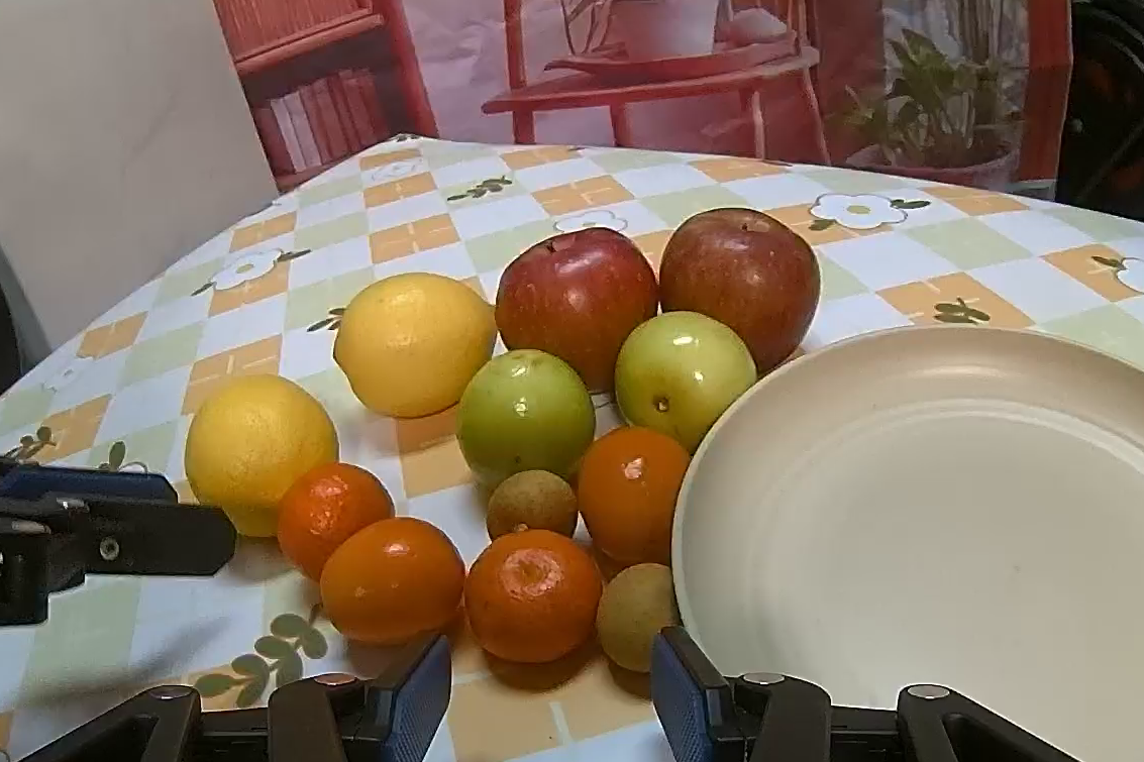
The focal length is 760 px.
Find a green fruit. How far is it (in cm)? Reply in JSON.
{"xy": [525, 412], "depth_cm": 23.5}
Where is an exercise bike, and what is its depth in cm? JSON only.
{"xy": [1142, 151], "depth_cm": 88.8}
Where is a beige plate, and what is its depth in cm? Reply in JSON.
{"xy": [1002, 517], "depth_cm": 20.3}
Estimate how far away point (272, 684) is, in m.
0.21
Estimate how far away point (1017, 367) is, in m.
0.23
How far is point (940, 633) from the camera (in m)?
0.18
